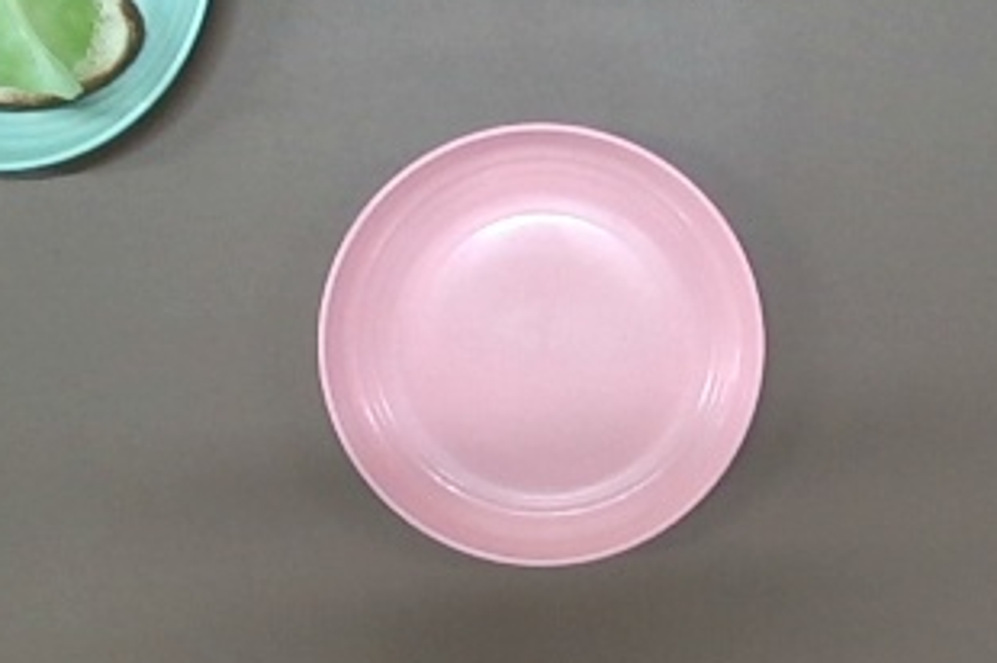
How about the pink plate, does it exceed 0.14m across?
Yep.
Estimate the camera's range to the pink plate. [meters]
0.573m.
